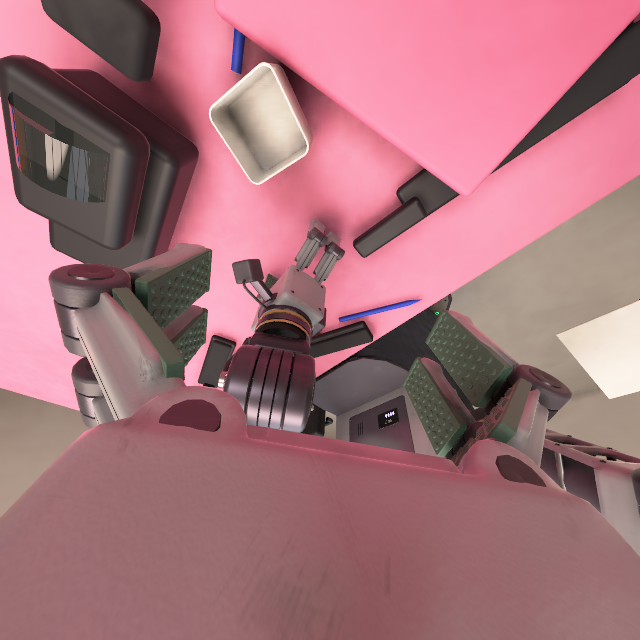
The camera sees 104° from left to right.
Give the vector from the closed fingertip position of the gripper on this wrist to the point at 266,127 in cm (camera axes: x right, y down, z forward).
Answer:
(-6.1, -22.1, 15.4)

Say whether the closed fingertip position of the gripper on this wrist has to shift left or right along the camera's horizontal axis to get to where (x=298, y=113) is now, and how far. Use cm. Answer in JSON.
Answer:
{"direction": "left", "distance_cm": 2.2}

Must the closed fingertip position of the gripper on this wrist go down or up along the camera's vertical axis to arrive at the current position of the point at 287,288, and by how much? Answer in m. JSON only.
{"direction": "up", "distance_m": 0.037}

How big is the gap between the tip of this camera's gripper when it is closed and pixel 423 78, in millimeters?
254

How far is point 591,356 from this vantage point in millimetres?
511

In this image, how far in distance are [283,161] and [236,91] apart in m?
0.076

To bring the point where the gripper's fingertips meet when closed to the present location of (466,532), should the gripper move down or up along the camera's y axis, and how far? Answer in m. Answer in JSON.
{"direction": "down", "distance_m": 0.024}

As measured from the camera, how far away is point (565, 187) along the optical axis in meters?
0.308

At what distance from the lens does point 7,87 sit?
18.9 cm

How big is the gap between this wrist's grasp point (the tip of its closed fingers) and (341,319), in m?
0.352

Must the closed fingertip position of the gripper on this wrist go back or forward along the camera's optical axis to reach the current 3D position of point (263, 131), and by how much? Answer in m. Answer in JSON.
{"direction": "forward", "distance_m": 0.157}

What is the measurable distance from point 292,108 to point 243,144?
82 millimetres

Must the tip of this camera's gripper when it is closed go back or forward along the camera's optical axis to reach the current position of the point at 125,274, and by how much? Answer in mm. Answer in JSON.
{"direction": "back", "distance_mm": 60}

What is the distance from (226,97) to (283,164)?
0.240 ft

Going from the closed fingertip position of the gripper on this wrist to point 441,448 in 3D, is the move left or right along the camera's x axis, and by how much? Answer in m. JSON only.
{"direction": "right", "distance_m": 0.051}

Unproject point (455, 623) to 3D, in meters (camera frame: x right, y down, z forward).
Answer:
(0.013, 0.029, 0.024)

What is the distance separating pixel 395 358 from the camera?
65.2cm

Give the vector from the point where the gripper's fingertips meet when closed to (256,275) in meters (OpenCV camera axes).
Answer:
(-0.068, -0.051, 0.139)

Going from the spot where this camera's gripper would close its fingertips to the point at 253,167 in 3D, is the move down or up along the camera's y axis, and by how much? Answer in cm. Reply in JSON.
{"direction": "up", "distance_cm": 17.9}

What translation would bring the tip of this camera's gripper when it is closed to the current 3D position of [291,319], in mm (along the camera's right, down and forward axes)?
(-30, -3, 133)
